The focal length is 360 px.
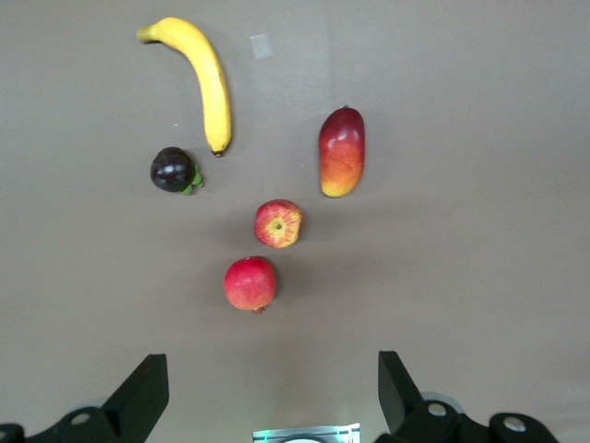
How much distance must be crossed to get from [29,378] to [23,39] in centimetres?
55.1

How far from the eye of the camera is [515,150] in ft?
1.71

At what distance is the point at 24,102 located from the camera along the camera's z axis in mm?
505

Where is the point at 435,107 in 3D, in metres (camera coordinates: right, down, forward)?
(0.196, -0.168, 0.506)

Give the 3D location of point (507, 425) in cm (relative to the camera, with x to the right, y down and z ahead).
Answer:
(5.7, 5.4, 9.5)

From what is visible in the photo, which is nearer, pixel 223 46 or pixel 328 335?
pixel 223 46

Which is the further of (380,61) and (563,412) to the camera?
(563,412)

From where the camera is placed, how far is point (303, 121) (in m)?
0.51

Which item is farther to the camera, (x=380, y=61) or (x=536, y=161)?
(x=536, y=161)

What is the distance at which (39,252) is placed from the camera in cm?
56.4

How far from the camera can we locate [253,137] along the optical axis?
1.703 ft

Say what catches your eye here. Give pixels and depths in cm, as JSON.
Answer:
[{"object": "pomegranate", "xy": [251, 284], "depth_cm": 51.3}]

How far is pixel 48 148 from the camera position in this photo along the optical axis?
0.52 metres

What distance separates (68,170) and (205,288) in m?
0.27

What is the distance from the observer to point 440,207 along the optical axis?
1.783 feet

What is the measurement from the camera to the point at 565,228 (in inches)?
21.70

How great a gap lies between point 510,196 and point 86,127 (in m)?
0.64

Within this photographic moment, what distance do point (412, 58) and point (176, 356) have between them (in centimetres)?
60.0
